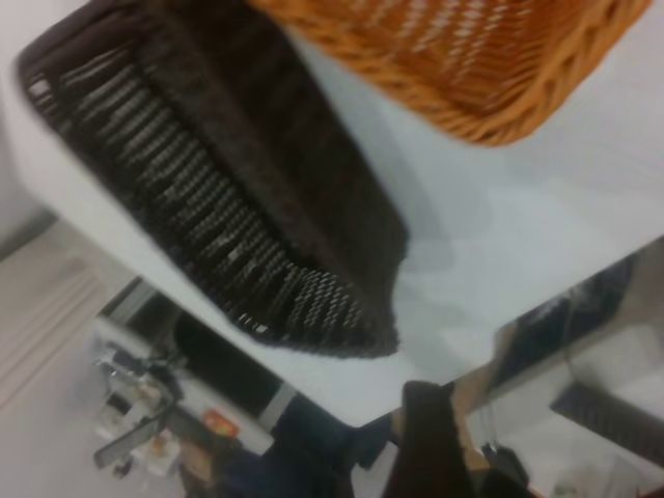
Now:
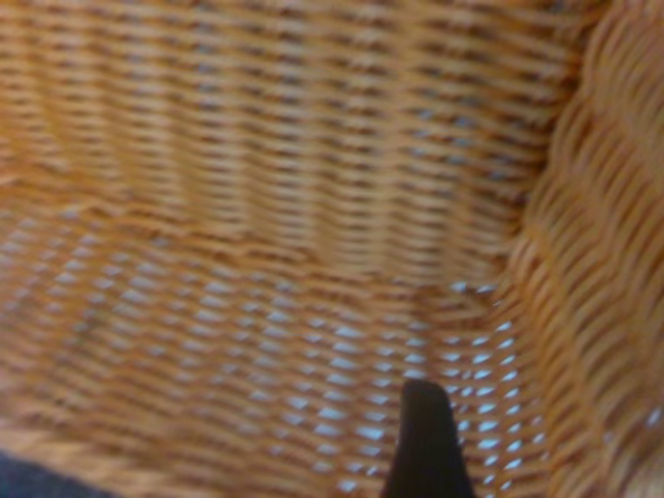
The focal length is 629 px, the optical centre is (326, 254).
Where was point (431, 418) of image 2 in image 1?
on the gripper
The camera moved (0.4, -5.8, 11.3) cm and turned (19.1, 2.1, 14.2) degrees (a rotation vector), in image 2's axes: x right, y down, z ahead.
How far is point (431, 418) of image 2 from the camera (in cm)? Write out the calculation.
In image 1: it moves with the camera, so can't triangulate
Depth ≈ 10.6 cm
